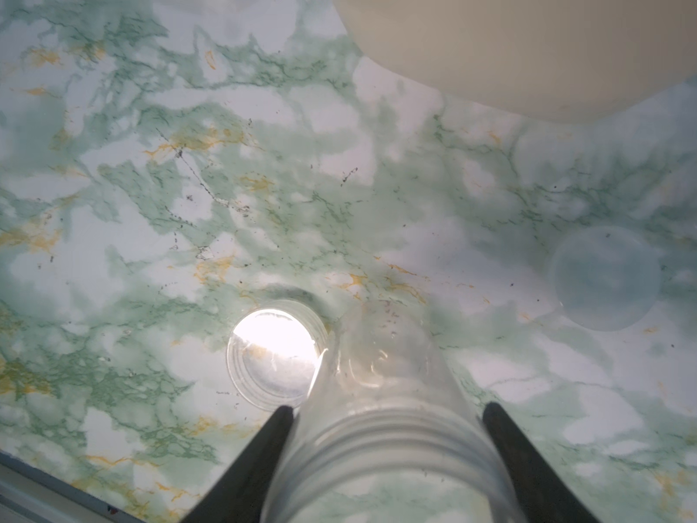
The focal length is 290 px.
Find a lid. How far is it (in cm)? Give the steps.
Location: (606, 277)
Edge pixels: (604, 227), (606, 331)
Apparent size = √((606 - 604)² + (331 - 227)²) = 104 px
Physical size ≈ 5.9 cm
Distance = focal length × physical size / apparent size = 290 × 5.9 / 104 = 16.5 cm
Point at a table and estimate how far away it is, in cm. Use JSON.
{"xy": [79, 227], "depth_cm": 21.4}
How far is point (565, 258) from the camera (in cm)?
17.7
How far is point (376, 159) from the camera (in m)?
0.188
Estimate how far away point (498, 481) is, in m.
0.065
